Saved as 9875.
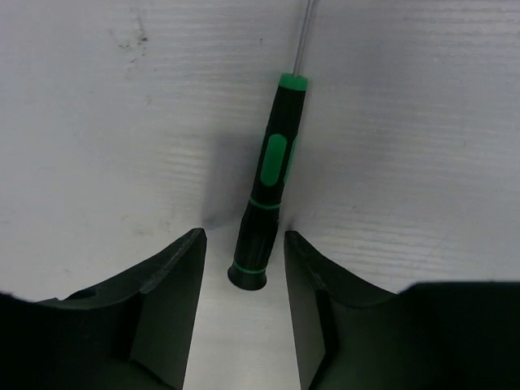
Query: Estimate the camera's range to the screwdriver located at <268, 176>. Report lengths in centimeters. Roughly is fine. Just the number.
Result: 12
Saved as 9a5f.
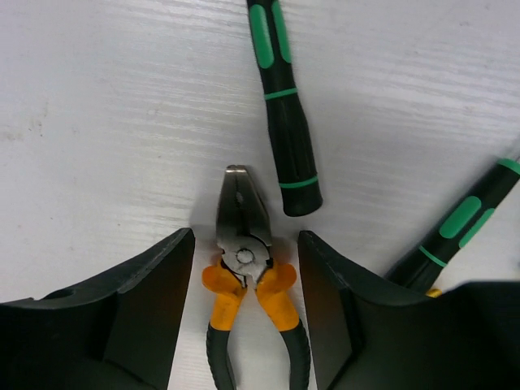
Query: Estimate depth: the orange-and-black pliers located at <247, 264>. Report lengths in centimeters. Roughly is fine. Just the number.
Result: 15
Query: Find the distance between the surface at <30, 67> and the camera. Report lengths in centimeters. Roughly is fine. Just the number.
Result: 13
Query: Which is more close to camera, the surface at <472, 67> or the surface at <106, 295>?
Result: surface at <106, 295>
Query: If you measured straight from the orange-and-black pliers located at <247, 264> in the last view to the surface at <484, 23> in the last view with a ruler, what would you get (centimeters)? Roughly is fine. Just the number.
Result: 13
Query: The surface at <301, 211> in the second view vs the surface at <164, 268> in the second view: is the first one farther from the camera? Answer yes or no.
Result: yes
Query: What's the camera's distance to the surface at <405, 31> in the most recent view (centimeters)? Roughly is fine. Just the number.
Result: 12
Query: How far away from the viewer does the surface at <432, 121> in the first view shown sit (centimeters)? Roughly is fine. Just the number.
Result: 11
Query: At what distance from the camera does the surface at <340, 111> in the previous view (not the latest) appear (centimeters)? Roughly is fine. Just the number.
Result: 12
